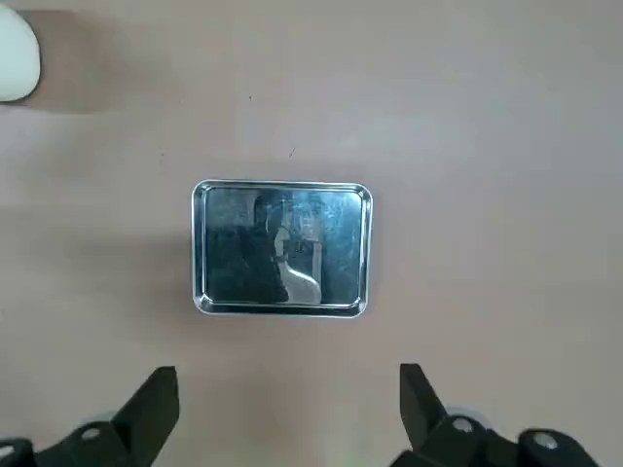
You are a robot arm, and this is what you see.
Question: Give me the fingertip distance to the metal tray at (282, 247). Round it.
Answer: 42 centimetres

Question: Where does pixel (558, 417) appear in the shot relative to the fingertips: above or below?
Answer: below

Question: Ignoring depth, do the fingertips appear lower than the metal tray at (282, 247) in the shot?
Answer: yes

